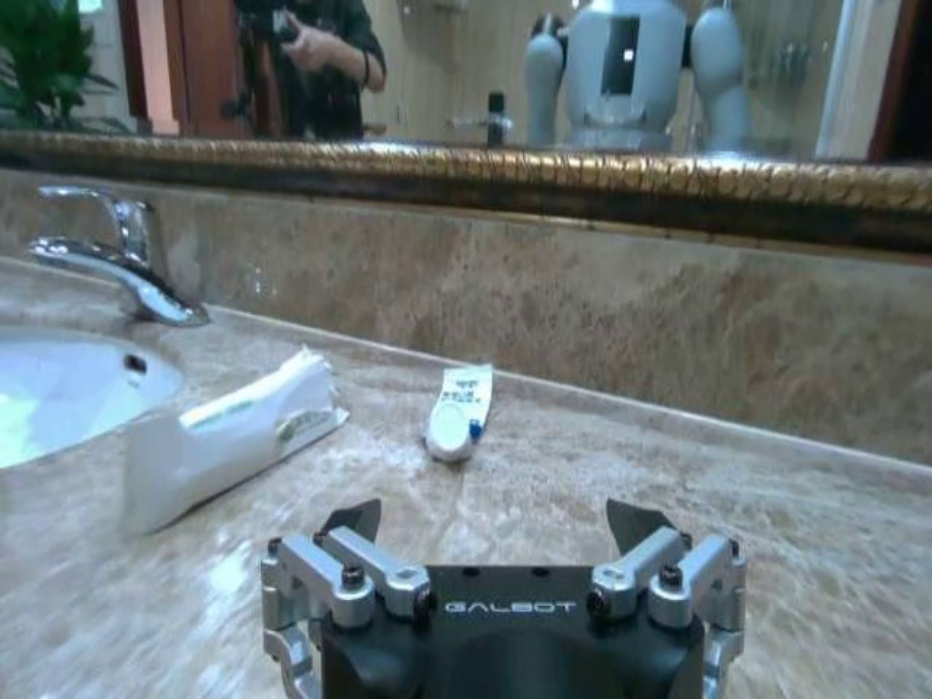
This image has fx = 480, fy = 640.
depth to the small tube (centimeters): 35.0
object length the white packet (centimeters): 15.3
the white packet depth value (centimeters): 29.7
